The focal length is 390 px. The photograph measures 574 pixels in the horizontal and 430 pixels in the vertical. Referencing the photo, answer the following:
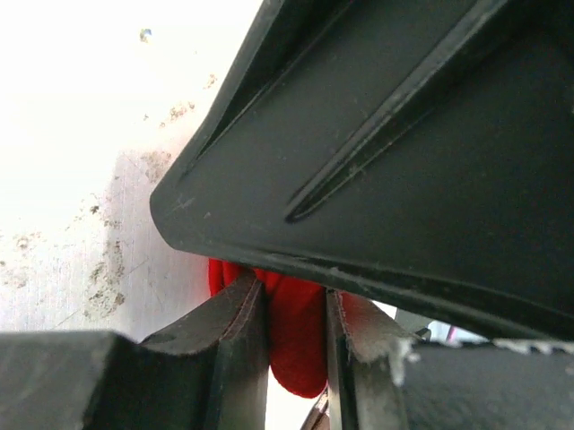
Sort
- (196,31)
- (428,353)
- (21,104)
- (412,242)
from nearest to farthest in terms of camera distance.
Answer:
(428,353) < (412,242) < (21,104) < (196,31)

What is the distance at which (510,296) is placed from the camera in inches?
2.14

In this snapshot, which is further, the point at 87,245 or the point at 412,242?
the point at 87,245

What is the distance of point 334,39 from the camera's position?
0.203 ft

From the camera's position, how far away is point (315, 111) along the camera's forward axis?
66mm

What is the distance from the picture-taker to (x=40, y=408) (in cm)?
3.2

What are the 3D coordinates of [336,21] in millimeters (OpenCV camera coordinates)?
(8, -31, 61)

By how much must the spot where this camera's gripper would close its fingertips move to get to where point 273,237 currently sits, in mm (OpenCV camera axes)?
(-7, -14, -74)

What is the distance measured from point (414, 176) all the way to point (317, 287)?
0.198ft

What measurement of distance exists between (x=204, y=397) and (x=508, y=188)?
0.178 feet

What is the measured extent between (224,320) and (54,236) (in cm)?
4.6

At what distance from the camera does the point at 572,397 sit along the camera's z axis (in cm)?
2.9

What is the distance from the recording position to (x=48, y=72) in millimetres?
86

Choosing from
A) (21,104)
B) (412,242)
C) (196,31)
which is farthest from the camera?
(196,31)

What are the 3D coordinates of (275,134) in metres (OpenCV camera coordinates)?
(-0.002, -0.015, 0.071)

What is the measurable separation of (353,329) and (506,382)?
4.9cm

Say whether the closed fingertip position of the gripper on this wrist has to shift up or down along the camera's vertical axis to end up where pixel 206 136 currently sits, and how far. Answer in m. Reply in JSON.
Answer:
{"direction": "up", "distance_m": 0.034}

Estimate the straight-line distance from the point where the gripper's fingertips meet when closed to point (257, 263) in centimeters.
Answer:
7.3

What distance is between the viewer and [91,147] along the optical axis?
9.6 cm

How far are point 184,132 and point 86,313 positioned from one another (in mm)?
56

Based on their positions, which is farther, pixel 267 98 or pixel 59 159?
pixel 59 159

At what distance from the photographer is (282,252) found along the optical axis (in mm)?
75

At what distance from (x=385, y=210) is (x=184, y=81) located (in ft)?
0.244

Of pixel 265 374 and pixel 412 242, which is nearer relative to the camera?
pixel 412 242

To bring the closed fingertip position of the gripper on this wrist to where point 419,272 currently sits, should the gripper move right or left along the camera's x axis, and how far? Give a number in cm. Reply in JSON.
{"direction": "right", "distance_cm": 1.7}

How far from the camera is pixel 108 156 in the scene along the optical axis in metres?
0.100

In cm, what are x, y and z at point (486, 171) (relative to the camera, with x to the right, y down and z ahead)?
(2.9, -0.6, 5.4)
